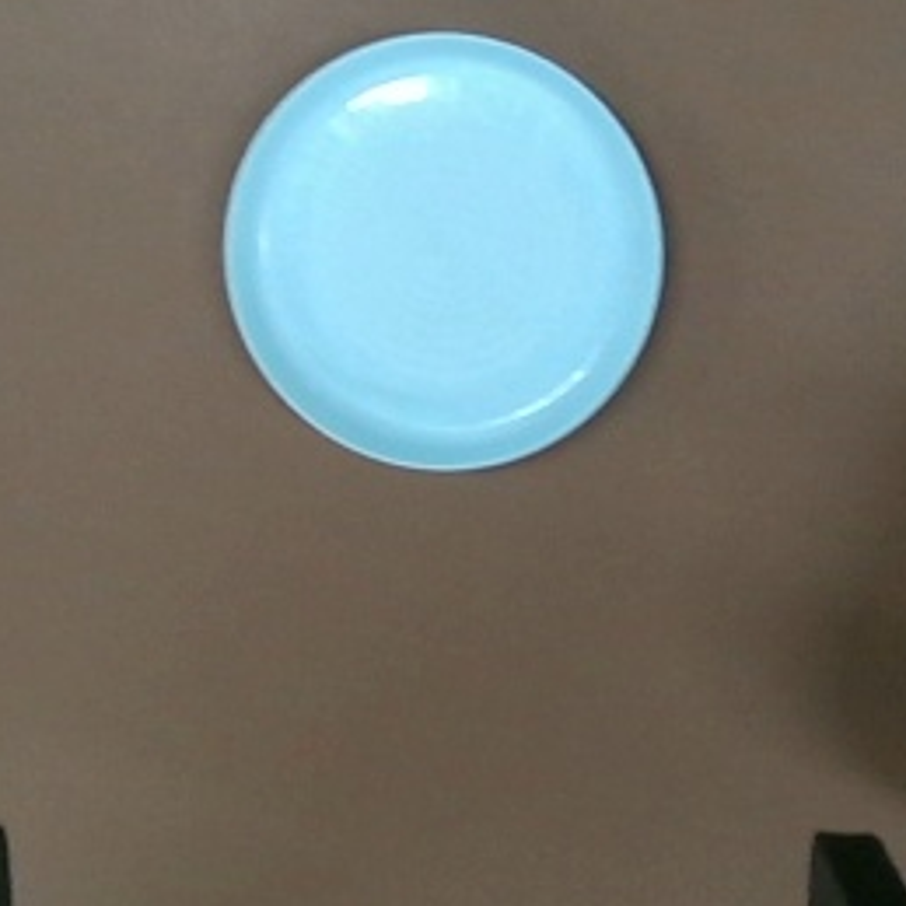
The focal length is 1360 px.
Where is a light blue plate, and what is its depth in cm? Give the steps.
Pixel: (439, 215)
Opposite edges: (250, 155), (638, 349)
Apparent span = √((638 − 250)² + (349 − 155)²) = 434 px
Physical span ≈ 18.5 cm
Distance from the camera = focal length × physical span ÷ apparent span = 1360 × 18.5 ÷ 434 = 58.0 cm
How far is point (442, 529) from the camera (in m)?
0.617
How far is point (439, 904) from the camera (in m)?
0.650
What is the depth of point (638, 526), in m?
0.611
